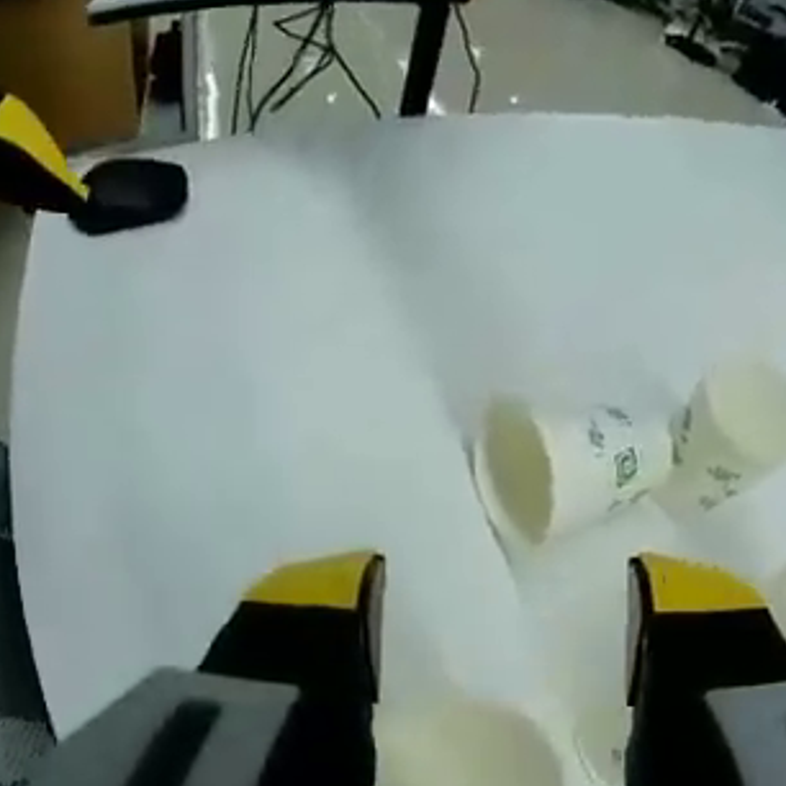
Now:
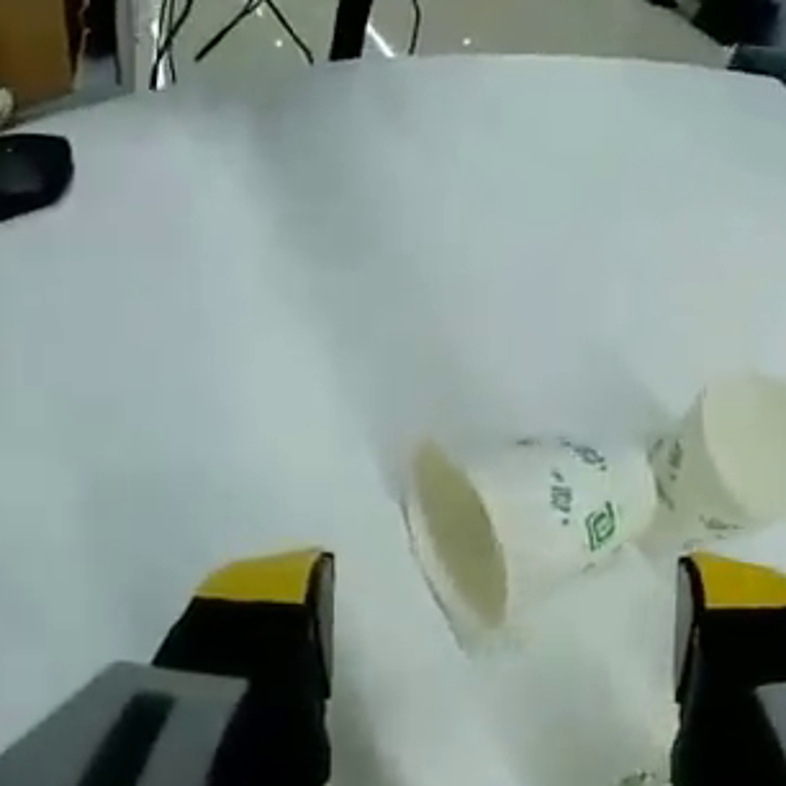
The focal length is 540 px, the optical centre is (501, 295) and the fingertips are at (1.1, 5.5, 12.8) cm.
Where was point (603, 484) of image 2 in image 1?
[629, 436]
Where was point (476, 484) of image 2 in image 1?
[534, 413]
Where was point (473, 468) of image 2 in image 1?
[532, 404]
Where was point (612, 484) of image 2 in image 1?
[636, 438]
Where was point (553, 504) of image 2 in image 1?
[590, 441]
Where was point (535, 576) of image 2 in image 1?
[573, 500]
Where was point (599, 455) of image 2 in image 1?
[626, 415]
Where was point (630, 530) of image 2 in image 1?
[649, 481]
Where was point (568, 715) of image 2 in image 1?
[596, 632]
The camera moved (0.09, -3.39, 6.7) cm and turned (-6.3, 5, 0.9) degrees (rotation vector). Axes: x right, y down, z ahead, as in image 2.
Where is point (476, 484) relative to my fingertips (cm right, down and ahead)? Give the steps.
Match in image 1: (534, 413)
Lens distortion: small
Without the rotation = (534, 413) rotated by (6.3, -5, -0.9) degrees = (488, 352)
Disparity in y = 352 − 484 = -132 px
Pixels from centre = 352 − 295 = 57 px
Depth = (focal length × move down − pixels from centre × move ahead) ÷ disparity = (540 × (-3.39) − 57 × 6.7) ÷ (-132) = (-1830.6 − 381.9) ÷ (-132) = -2212.5 ÷ (-132) = 16.8 cm
Right of the camera ≈ -0.8 cm
Down from the camera ≈ 6.1 cm
From the fingertips = (right, down, depth) − fingertips = (-0.8, 6.1, 16.8) − (1.1, 5.5, 12.8) = (-1.9, 0.6, 4.0) cm
Would the fingertips close on that exact spot? no
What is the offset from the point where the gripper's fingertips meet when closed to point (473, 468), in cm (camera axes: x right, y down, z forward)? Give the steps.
Match in image 1: (532, 404)
Lens distortion: small
Without the rotation = (532, 404) rotated by (6.3, -5, -0.9) degrees = (486, 343)
Disparity in y = 343 − 468 = -125 px
Pixels from centre = 343 − 295 = 48 px
Depth = (focal length × move down − pixels from centre × move ahead) ÷ disparity = (540 × (-3.39) − 48 × 6.7) ÷ (-125) = (-1830.6 − 321.6) ÷ (-125) = -2152.2 ÷ (-125) = 17.2 cm
Right of the camera ≈ -0.9 cm
Down from the camera ≈ 5.7 cm
From the fingertips = (right, down, depth) − fingertips = (-0.9, 5.7, 17.2) − (1.1, 5.5, 12.8) = (-2.0, 0.2, 4.4) cm
Would the fingertips close on that exact spot? no
